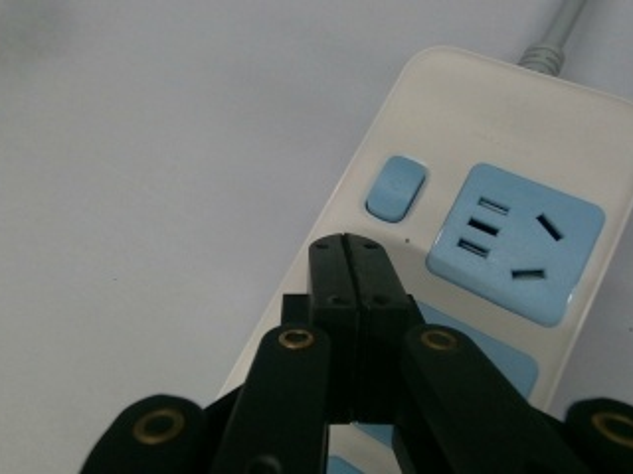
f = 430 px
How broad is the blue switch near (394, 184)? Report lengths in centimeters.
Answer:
1.1 cm
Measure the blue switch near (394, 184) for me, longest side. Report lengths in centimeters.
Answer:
1.8 cm
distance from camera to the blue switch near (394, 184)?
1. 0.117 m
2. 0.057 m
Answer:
1. 0.117 m
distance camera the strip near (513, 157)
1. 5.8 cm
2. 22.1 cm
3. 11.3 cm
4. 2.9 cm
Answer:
3. 11.3 cm
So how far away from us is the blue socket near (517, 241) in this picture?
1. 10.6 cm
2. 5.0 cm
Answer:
1. 10.6 cm
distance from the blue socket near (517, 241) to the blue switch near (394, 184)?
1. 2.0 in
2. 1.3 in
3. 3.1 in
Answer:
2. 1.3 in
